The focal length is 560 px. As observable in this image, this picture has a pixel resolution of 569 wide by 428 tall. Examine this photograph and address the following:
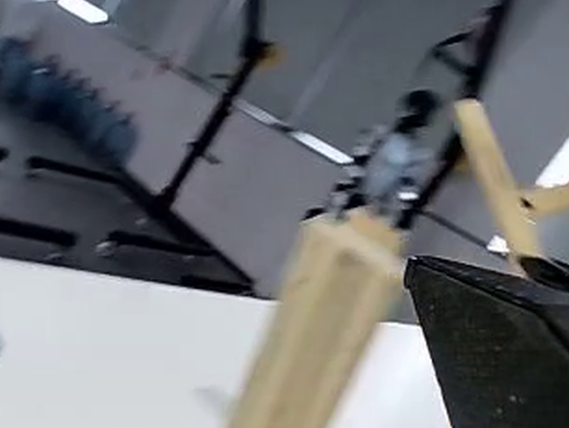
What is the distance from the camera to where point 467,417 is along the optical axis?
0.272 feet

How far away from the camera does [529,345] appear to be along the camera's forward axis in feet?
0.240

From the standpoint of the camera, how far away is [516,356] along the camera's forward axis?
0.075m

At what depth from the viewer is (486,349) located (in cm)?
8.0

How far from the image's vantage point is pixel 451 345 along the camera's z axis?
88 mm

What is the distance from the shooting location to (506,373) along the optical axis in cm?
7.6

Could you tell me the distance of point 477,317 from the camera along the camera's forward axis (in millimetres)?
82

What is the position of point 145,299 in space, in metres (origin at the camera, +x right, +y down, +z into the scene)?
(-0.161, 0.100, 0.633)

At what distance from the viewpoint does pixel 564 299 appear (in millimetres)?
76

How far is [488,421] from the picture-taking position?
78mm
